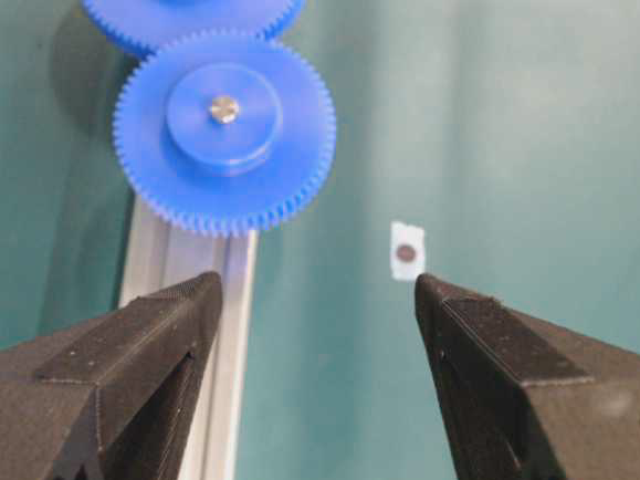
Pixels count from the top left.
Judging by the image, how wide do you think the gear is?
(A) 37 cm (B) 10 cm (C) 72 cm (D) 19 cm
B
